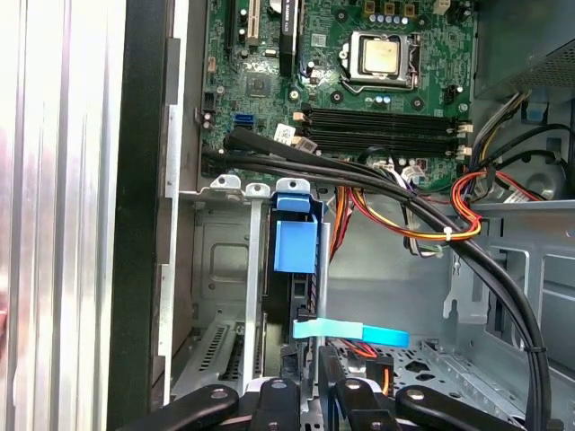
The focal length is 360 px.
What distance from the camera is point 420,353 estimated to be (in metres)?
0.327

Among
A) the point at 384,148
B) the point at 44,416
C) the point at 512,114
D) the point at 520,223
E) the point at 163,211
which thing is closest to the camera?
the point at 163,211

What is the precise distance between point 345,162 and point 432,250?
115 mm

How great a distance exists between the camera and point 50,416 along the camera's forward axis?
338 millimetres

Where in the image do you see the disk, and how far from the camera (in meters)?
(296, 248), 0.182 meters

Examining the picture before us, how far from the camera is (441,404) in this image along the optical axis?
0.318 feet

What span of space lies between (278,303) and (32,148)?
0.978ft

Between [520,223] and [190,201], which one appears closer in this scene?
[520,223]

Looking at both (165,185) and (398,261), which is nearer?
(165,185)

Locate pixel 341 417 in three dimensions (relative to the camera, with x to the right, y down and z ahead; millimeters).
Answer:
(15, 54, 96)

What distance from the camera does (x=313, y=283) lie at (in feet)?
0.635

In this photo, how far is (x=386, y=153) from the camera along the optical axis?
0.323 meters

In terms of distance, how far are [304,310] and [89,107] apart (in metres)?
0.290

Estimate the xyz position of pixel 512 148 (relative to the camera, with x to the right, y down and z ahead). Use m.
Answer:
(0.218, -0.069, 0.341)

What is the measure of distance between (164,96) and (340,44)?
0.217m

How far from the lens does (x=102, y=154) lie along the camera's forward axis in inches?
13.16

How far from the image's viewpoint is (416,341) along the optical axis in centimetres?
34.6

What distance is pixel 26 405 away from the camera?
1.102 feet

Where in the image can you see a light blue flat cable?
(350, 332)
